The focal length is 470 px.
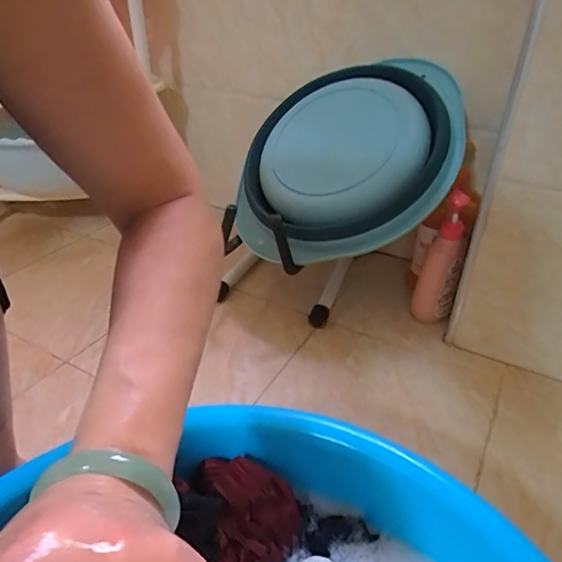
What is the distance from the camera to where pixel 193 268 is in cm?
29.0

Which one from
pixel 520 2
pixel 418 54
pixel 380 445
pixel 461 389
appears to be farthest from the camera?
pixel 418 54

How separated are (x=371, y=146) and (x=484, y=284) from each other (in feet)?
0.920

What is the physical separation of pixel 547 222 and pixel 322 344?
370 millimetres

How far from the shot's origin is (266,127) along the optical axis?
826 mm

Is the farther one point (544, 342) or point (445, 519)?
point (544, 342)

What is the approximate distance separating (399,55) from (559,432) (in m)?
0.627

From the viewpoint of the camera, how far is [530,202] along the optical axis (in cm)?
62.1

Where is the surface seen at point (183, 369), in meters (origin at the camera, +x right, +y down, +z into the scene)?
(-0.055, 0.051, 0.265)

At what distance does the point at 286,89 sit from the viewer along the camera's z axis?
93.1cm

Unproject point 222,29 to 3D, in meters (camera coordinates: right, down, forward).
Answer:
(-0.119, -0.513, 0.949)

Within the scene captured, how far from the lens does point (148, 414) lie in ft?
0.785

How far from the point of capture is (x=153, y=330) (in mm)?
264

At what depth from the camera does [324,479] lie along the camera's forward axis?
41.9 cm

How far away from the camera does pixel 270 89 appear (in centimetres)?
95.2

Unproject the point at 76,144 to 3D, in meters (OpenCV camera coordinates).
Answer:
(-0.120, -0.080, 0.273)

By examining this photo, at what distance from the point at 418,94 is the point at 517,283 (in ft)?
1.055

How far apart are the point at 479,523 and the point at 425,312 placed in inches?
18.77

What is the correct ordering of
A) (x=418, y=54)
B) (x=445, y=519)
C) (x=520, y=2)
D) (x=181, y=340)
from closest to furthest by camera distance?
(x=181, y=340) → (x=445, y=519) → (x=520, y=2) → (x=418, y=54)

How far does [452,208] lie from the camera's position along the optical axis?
73.8 cm

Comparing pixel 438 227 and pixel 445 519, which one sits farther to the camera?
pixel 438 227

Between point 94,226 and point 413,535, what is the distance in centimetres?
93.8
